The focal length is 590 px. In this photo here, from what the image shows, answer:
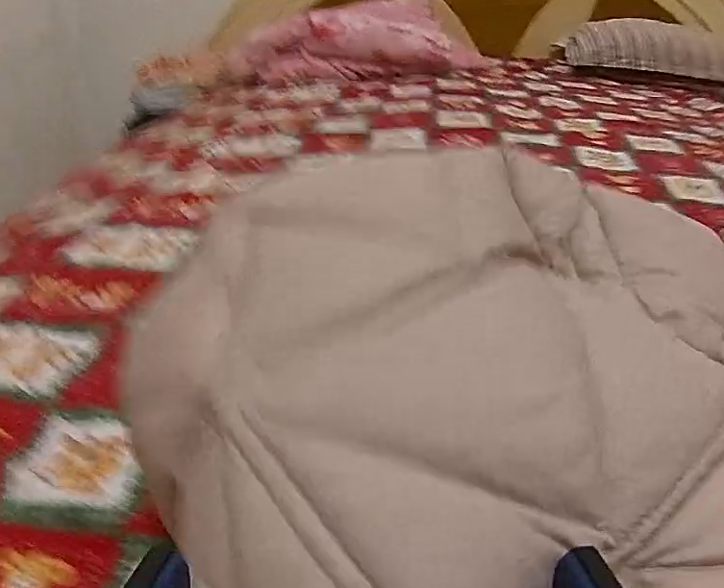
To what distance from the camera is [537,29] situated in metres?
1.56

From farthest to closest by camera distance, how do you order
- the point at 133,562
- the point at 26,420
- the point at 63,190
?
the point at 63,190 → the point at 26,420 → the point at 133,562

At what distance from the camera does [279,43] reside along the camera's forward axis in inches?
50.54

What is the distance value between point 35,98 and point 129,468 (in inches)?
71.56

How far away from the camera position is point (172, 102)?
1.51 m

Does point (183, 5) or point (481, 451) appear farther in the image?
point (183, 5)

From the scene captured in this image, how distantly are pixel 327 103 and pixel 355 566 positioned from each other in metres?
1.08

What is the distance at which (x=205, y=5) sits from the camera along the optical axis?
65.69 inches

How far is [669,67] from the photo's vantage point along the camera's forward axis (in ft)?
4.01

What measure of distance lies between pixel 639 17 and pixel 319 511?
1820mm

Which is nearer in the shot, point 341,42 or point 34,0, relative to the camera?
point 341,42

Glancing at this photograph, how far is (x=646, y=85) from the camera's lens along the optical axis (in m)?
1.30

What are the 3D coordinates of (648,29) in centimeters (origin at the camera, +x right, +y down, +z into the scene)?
(70.3, -69.7, 125.8)

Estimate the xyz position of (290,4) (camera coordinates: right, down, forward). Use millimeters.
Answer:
(-210, -882, 1619)

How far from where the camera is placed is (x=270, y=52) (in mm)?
1291

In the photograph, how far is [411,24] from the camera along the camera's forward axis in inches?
53.58

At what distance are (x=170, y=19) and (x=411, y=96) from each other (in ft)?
3.45

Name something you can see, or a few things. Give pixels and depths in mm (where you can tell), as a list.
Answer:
- grey pillow [669,49]: 1221 mm
- beige quilted puffer jacket [537,462]
